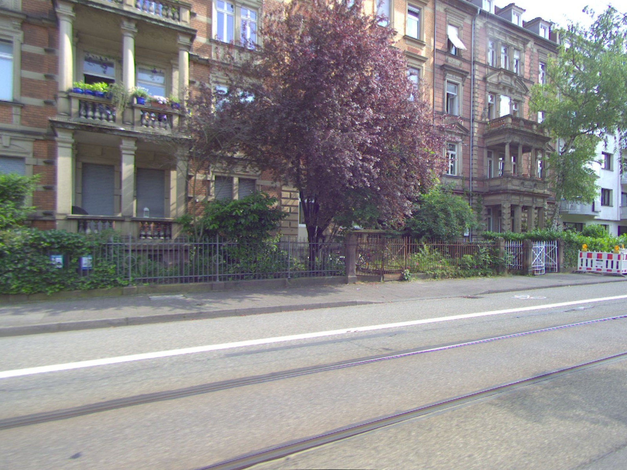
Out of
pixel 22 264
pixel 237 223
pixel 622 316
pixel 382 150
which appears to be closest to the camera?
pixel 622 316

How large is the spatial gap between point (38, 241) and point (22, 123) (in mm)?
7210

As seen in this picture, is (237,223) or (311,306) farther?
(237,223)

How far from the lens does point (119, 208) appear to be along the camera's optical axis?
14.8m

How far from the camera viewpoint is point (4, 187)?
1048 cm

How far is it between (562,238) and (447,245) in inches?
239

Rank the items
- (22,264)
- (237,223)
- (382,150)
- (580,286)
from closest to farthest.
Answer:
(22,264)
(237,223)
(382,150)
(580,286)

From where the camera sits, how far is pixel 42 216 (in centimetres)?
1369

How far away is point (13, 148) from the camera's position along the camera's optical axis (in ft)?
44.2

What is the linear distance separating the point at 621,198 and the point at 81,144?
38567mm

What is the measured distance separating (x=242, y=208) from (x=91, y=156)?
7436 millimetres

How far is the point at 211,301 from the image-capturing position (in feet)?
28.1

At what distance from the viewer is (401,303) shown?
30.2 feet

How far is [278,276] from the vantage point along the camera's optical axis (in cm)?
1133

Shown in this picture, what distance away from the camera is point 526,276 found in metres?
14.7

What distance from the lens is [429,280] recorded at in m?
13.1

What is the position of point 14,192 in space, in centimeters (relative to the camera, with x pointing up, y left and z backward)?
(113, 813, -1102)

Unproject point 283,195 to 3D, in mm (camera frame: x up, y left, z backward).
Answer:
(1741, 1355, -17970)

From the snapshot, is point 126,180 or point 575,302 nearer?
point 575,302

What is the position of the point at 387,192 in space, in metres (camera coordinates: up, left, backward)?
(1.40, -2.52, -12.98)

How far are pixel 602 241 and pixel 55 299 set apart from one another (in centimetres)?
2419

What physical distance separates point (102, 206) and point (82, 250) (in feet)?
20.5

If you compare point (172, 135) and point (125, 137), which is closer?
point (172, 135)
